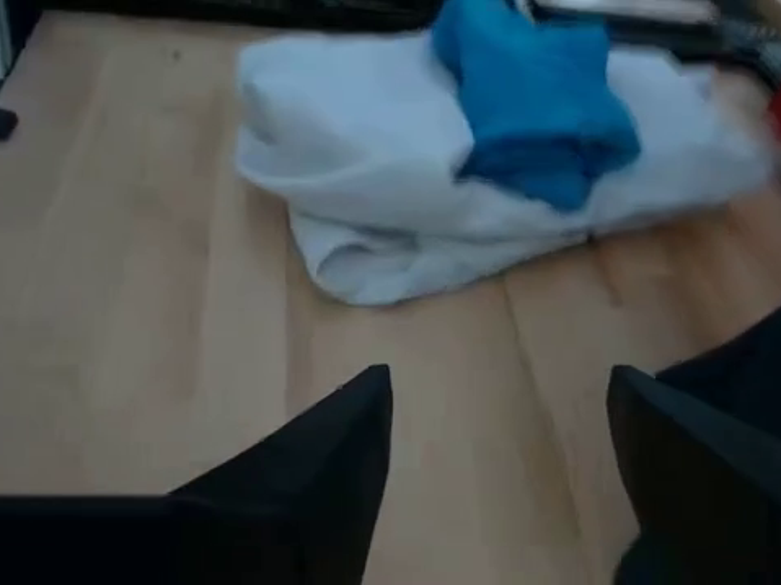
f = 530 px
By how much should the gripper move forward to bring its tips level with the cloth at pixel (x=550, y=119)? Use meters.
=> 0.246 m
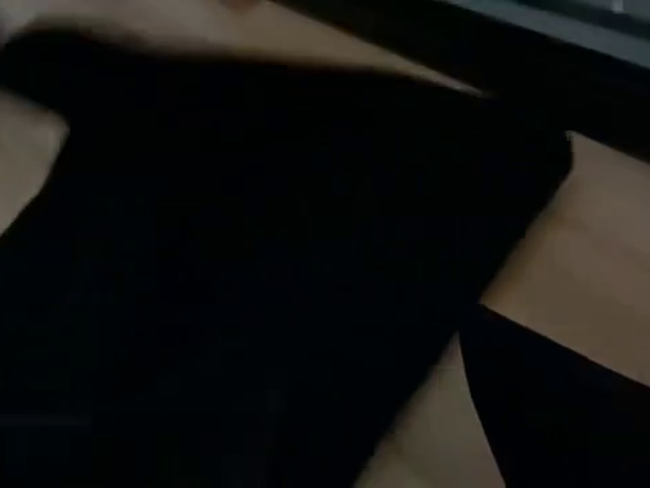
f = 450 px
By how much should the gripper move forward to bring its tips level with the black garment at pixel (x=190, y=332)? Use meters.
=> 0.054 m
